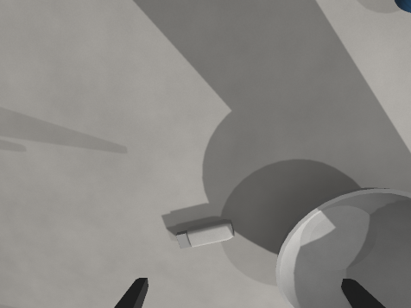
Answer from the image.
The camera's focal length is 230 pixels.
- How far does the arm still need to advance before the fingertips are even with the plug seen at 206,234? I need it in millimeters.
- Approximately 107 mm.
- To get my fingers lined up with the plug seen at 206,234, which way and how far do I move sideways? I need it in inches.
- Left: 0.8 in.
